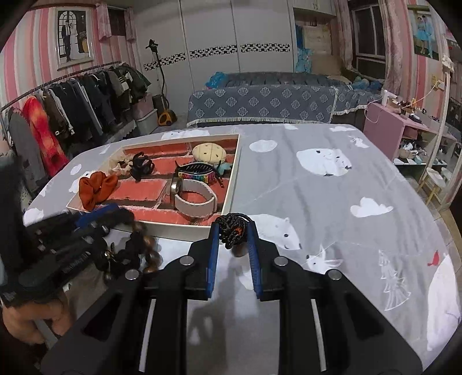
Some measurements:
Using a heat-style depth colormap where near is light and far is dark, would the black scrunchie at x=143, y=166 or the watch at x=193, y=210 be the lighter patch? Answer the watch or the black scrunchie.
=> the watch
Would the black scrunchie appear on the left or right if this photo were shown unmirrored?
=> left
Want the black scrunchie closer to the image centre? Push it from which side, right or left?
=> left
